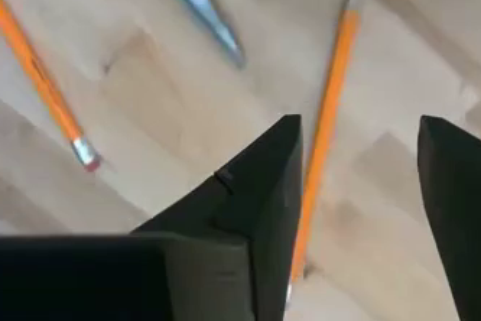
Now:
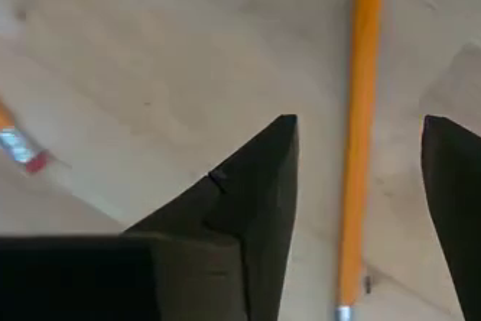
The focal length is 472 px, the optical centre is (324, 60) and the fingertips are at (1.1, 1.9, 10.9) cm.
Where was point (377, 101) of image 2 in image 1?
[328, 157]
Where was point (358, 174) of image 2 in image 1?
[310, 199]
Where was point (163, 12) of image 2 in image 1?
[203, 84]
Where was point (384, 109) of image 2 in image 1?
[332, 162]
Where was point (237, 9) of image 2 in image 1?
[250, 90]
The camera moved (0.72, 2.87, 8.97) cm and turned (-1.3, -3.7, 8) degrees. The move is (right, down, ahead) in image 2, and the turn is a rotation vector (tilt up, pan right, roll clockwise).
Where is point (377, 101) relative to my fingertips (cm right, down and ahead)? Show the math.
Same point in image 1: (328, 157)
Lens distortion: small
With the camera's turn undone = (328, 157) rotated by (1.3, 3.7, -8) degrees = (371, 143)
Shift in y = 143 − 101 = 42 px
Pixels from centre = 143 − 60 = 83 px
Depth = (focal length × move down − pixels from centre × move ahead) ÷ shift = (472 × 2.87 − 83 × 8.97) ÷ 42 = (1354.64 − 744.51) ÷ 42 = 610.13 ÷ 42 = 14.5 cm
Right of the camera = (x − centre x) × depth ÷ focal length = (377 − 324) × 14.5 ÷ 472 = 1.6 cm
Down from the camera = (y − centre y) × depth ÷ focal length = (101 − 60) × 14.5 ÷ 472 = 1.3 cm
From the fingertips = (right, down, depth) − fingertips = (1.6, 1.3, 14.5) − (1.1, 1.9, 10.9) = (0.5, -0.6, 3.6) cm
Between the fingers? no
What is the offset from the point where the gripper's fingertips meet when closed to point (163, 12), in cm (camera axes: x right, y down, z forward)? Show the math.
Same point in image 1: (203, 84)
Lens distortion: small
With the camera's turn undone = (203, 84) rotated by (1.3, 3.7, -8) degrees = (239, 87)
Shift in x = 239 − 163 = 76 px
Pixels from centre = 239 − 324 = -85 px
Depth = (focal length × move right − pixels from centre × move ahead) ÷ shift = (472 × 0.72 − (-85) × 8.97) ÷ 76 = (339.84 − (-762.45)) ÷ 76 = 1102.29 ÷ 76 = 14.5 cm
Right of the camera = (x − centre x) × depth ÷ focal length = (163 − 324) × 14.5 ÷ 472 = -4.9 cm
Down from the camera = (y − centre y) × depth ÷ focal length = (12 − 60) × 14.5 ÷ 472 = -1.5 cm
From the fingertips = (right, down, depth) − fingertips = (-4.9, -1.5, 14.5) − (1.1, 1.9, 10.9) = (-6.0, -3.4, 3.6) cm
Between the fingers? no
